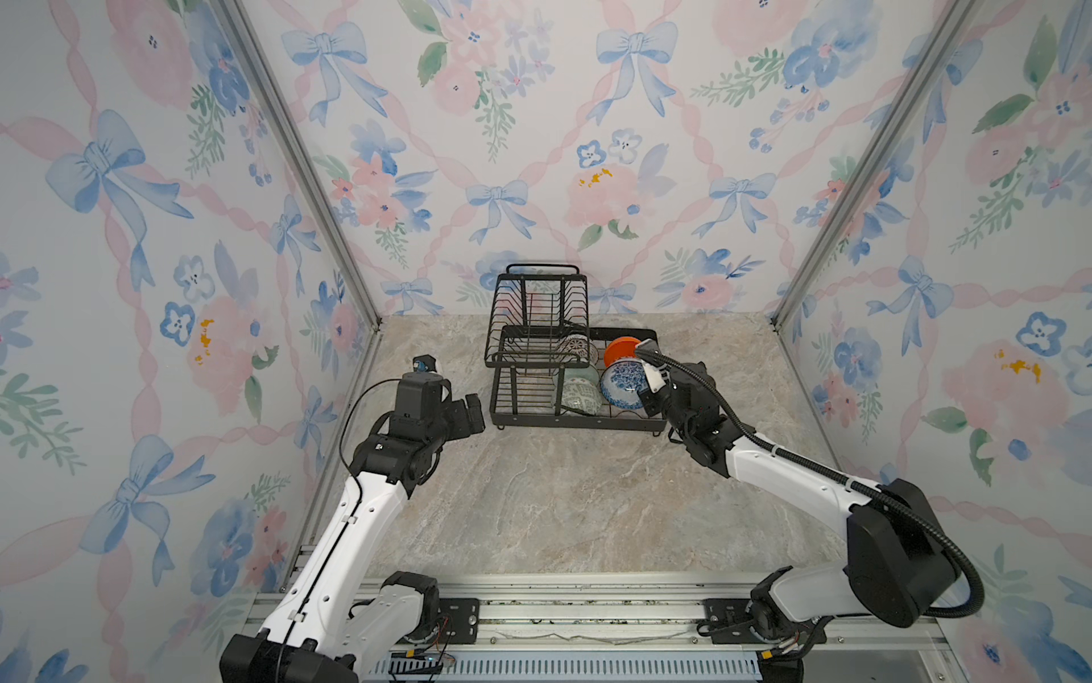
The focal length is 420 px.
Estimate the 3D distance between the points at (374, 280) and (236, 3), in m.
0.588
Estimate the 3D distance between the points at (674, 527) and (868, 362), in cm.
55.7
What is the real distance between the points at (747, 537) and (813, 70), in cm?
90.1
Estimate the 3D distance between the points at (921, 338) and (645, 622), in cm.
73.4
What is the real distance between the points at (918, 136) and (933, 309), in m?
0.335
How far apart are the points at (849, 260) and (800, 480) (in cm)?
72.5
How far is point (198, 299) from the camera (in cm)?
63.3
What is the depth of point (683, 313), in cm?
125.9
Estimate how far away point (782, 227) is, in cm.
104.5
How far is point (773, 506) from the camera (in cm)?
88.9
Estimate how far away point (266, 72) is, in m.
0.766
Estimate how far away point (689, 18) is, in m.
0.737
